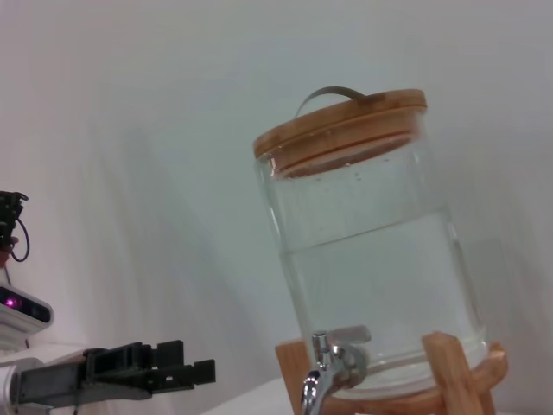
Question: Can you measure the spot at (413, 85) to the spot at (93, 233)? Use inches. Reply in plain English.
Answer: Between the spot at (413, 85) and the spot at (93, 233), the distance is 33in.

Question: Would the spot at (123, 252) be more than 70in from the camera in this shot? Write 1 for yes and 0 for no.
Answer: 0

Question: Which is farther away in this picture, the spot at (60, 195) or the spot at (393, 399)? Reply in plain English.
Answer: Of the spot at (60, 195) and the spot at (393, 399), the more distant from the viewpoint is the spot at (60, 195).

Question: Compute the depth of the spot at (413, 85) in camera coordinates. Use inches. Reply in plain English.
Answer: The distance from the camera to the spot at (413, 85) is 22in.

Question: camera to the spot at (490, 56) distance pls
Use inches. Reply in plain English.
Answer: In this image, the depth of the spot at (490, 56) is roughly 20in.

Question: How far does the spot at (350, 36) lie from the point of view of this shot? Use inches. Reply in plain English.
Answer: The z-distance from the camera to the spot at (350, 36) is 24in.

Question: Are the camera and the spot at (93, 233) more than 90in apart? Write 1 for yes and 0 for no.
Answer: 0

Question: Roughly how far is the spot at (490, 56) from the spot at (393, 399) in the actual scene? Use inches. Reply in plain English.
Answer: The distance separating the spot at (490, 56) and the spot at (393, 399) is roughly 13in.

